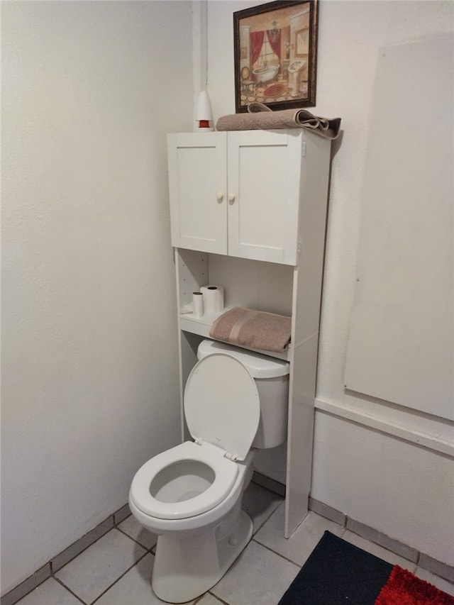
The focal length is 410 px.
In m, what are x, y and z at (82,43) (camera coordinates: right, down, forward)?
(-0.46, -0.83, 1.33)

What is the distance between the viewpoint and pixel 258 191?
4.61ft

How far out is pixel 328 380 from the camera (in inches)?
66.5

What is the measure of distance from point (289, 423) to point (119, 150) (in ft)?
3.92

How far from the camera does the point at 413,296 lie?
138cm

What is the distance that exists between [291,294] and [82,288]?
2.63ft

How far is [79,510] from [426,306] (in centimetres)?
150

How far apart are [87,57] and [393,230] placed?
1154 mm

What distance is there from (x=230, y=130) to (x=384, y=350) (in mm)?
944

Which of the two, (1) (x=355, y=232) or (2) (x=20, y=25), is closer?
(2) (x=20, y=25)

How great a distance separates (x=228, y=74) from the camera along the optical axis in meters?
1.66

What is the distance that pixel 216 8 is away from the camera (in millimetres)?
1611

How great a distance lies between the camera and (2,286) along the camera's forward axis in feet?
4.13

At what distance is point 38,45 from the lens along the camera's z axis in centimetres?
122

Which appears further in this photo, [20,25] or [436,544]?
[436,544]

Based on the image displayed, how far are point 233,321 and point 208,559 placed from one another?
0.88 metres

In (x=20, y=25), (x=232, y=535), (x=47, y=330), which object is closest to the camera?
(x=20, y=25)

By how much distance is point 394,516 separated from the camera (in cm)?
163

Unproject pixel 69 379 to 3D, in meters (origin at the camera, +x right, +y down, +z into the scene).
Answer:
(-0.57, 0.28, 1.50)

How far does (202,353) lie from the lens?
5.59 ft

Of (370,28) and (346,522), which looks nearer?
(370,28)

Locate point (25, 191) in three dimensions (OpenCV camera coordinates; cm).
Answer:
(-62, -34, 126)

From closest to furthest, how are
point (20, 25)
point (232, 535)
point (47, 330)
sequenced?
point (20, 25) → point (47, 330) → point (232, 535)
